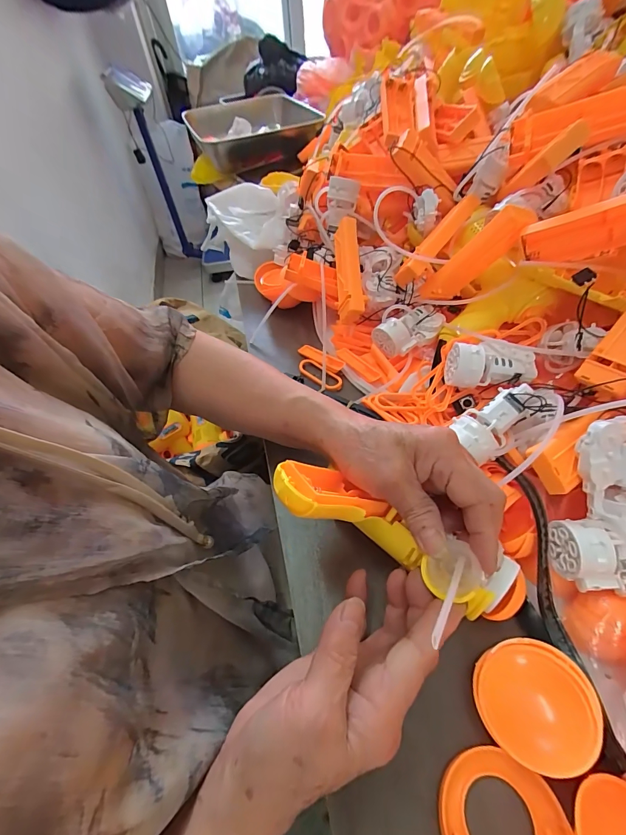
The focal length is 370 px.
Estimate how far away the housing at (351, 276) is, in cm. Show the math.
Edge pixels: (346, 215), (353, 322)
True size ≈ 11.4 cm
Size in pixels = √((353 − 346)² + (322 − 215)²) = 107 px
Distance from the camera = focal length × true size / size in pixels = 370 × 11.4 / 107 = 39.4 cm
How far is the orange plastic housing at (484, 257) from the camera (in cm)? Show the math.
Edge pixels: (432, 299), (527, 209)
True size ≈ 11.9 cm
Size in pixels = √((527 − 432)² + (299 − 209)²) = 131 px
Distance from the camera = focal length × true size / size in pixels = 370 × 11.9 / 131 = 33.6 cm
